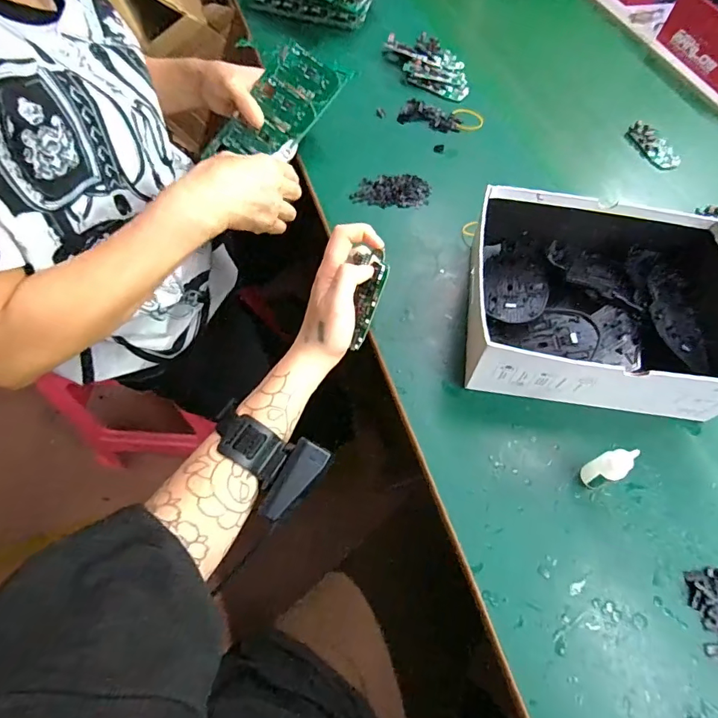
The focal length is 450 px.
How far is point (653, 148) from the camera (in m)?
0.662
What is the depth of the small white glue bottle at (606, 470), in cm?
36.5
